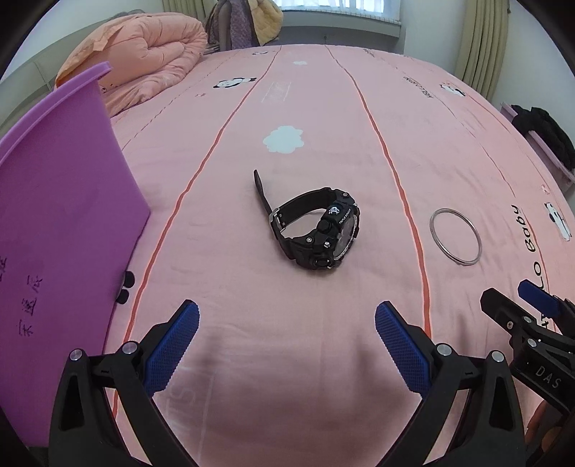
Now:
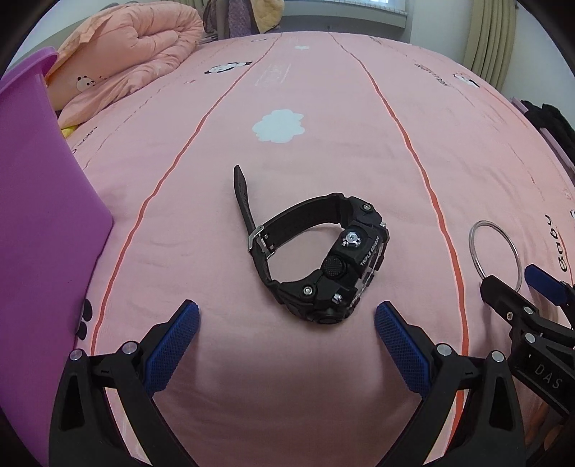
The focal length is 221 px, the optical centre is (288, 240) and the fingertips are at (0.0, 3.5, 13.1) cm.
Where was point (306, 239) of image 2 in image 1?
[307, 219]
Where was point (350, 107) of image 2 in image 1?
[340, 123]
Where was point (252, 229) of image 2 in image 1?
[270, 211]
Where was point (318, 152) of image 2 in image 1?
[315, 161]
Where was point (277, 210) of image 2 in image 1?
[287, 199]
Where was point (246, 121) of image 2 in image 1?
[257, 135]
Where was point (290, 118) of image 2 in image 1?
[292, 133]
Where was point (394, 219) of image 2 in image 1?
[368, 207]
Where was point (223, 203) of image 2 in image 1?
[246, 197]
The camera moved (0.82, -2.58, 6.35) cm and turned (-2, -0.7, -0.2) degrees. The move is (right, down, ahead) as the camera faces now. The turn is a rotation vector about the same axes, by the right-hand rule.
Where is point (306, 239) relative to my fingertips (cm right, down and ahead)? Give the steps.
Match in image 1: (307, 219)
Lens distortion: small
With the camera's turn undone = (307, 219) rotated by (2, 0.7, 0.2) degrees = (310, 211)
Shift in y = 211 - 239 = -28 px
Pixels from centre = 211 - 240 = -29 px
Depth = (focal length * move down - pixels from centre * move ahead) / shift = (221 * (-2.58) - (-29) * 6.35) / (-28) = (-570.18 - (-184.15)) / (-28) = -386.03 / (-28) = 13.8 cm
Right of the camera = (x - centre x) * depth / focal length = (306 - 288) * 13.8 / 221 = 1.1 cm
Down from the camera = (y - centre y) * depth / focal length = (239 - 240) * 13.8 / 221 = -0.1 cm
From the fingertips = (right, down, depth) - fingertips = (1.1, -0.1, 13.8) - (0.0, 3.5, 13.1) = (1.1, -3.6, 0.7) cm
Between the fingers? no
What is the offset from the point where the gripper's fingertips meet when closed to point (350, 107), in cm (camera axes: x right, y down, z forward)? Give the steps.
Match in image 1: (340, 123)
Lens distortion: too large to triangulate
Depth ~ 23.9 cm
Right of the camera ~ 8.0 cm
Down from the camera ~ -17.1 cm
From the fingertips = (right, down, depth) - fingertips = (8.0, -17.1, 23.9) - (0.0, 3.5, 13.1) = (8.0, -20.6, 10.8) cm
Between the fingers? no
